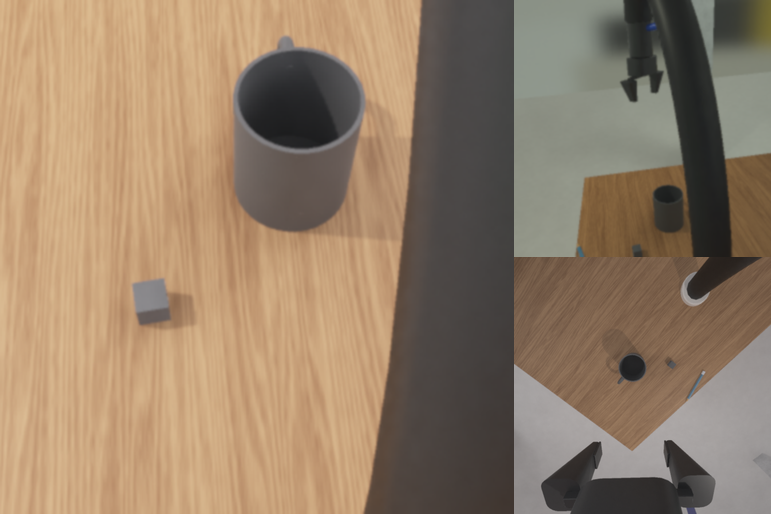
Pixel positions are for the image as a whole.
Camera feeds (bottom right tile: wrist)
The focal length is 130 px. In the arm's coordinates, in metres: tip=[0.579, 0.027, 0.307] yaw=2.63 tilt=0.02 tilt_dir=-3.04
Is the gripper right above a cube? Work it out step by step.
Cube: pixel (671, 364)
Where the gripper would land: (636, 376)
Offset right in the picture ~ 0.128 m
Offset up in the picture ~ 0.048 m
Picture right, in the arm's axes = (cos(yaw), sin(yaw)) = (cos(2.63), sin(2.63)) = (-0.872, 0.490)
Picture up, in the arm's axes = (-sin(yaw), cos(yaw)) = (-0.490, -0.872)
Move = offset right * picture right + offset up * picture up = 0.128 * (-0.872, 0.490) + 0.048 * (-0.490, -0.872) = (-0.135, 0.021) m
Target = tip + move = (0.579, 0.027) + (-0.135, 0.021) = (0.444, 0.048) m
Distance to move = sqrt((-0.135)**2 + 0.021**2) = 0.137 m
Lined up (within 0.02 m)? 0.137 >= 0.02, so no
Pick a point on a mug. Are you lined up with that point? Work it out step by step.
Mug: pixel (632, 367)
Where the gripper would land: (636, 376)
Offset right in the picture ~ -0.015 m
Offset up in the picture ~ 0.035 m
Picture right, in the arm's axes = (cos(yaw), sin(yaw)) = (cos(2.63), sin(2.63)) = (-0.872, 0.490)
Picture up, in the arm's axes = (-sin(yaw), cos(yaw)) = (-0.490, -0.872)
Move = offset right * picture right + offset up * picture up = -0.015 * (-0.872, 0.490) + 0.035 * (-0.490, -0.872) = (-0.004, -0.038) m
Target = tip + move = (0.579, 0.027) + (-0.004, -0.038) = (0.575, -0.011) m
Distance to move = sqrt((-0.004)**2 + (-0.038)**2) = 0.038 m
Lined up (within 0.02 m)? 0.038 >= 0.02, so no
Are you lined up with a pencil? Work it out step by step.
Pencil: pixel (696, 385)
Where the gripper would land: (636, 376)
Offset right in the picture ~ 0.231 m
Offset up in the picture ~ -0.037 m
Picture right, in the arm's axes = (cos(yaw), sin(yaw)) = (cos(2.63), sin(2.63)) = (-0.872, 0.490)
Picture up, in the arm's axes = (-sin(yaw), cos(yaw)) = (-0.490, -0.872)
Move = offset right * picture right + offset up * picture up = 0.231 * (-0.872, 0.490) + (-0.037) * (-0.490, -0.872) = (-0.183, 0.145) m
Target = tip + move = (0.579, 0.027) + (-0.183, 0.145) = (0.396, 0.172) m
Distance to move = sqrt((-0.183)**2 + 0.145**2) = 0.233 m
Lined up (within 0.02 m)? 0.233 >= 0.02, so no
